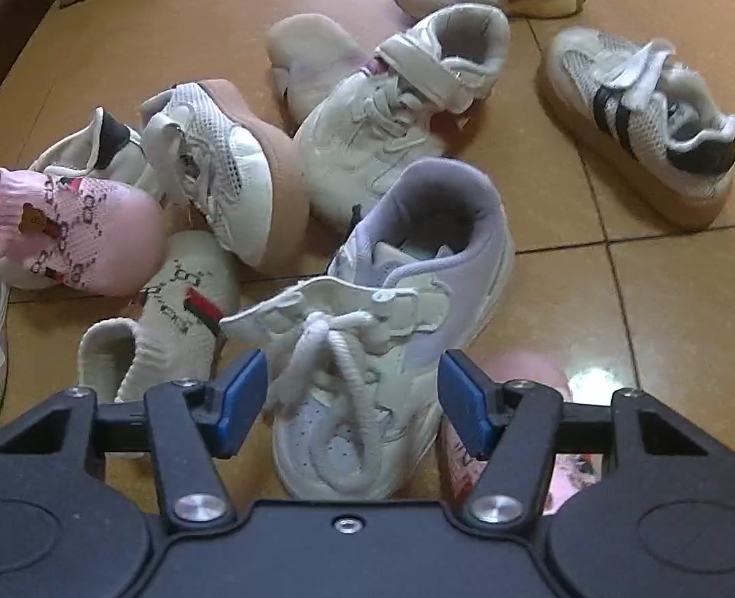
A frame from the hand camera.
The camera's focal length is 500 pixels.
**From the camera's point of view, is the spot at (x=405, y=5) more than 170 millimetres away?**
yes

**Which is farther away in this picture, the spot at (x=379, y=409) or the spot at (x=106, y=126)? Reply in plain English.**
Farther: the spot at (x=106, y=126)

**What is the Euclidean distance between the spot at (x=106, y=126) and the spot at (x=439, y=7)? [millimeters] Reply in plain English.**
Best guess: 256 millimetres.

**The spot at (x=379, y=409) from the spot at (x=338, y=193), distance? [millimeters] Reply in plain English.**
Roughly 114 millimetres in a straight line.

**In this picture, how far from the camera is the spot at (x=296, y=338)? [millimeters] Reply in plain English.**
Close to 195 millimetres.

